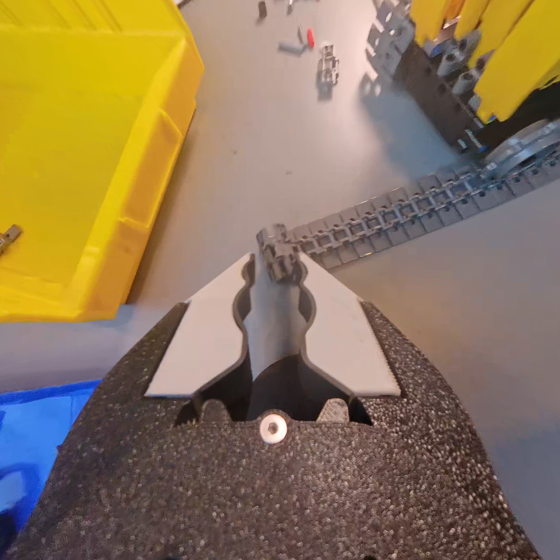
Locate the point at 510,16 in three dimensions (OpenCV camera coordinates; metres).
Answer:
(0.109, -0.125, 0.111)

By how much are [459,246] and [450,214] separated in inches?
0.89

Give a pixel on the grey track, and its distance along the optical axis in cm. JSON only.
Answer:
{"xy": [381, 221], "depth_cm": 16.6}

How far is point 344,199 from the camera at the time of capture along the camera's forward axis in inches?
6.94

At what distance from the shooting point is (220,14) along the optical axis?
229 mm

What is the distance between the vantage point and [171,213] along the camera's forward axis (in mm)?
196

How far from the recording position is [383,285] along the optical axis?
161 mm

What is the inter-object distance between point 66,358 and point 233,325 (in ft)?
0.61

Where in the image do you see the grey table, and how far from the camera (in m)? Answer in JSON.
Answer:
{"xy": [257, 145], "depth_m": 0.196}

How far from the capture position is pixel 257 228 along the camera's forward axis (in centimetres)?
18.2

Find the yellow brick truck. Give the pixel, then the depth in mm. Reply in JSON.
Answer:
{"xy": [497, 54], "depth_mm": 108}

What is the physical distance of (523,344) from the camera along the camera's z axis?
14.2 centimetres

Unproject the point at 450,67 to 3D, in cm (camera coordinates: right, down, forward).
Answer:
(10.1, -12.6, 13.9)

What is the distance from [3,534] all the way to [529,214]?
0.41m

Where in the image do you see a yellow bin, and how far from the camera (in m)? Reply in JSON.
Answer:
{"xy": [91, 151], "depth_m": 0.216}

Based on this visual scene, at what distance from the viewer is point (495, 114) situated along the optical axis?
0.400 ft

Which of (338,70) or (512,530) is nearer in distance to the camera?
(512,530)

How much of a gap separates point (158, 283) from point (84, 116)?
7.40 inches

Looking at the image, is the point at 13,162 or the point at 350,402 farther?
the point at 13,162

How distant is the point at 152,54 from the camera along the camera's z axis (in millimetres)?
177

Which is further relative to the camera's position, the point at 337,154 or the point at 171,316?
the point at 337,154
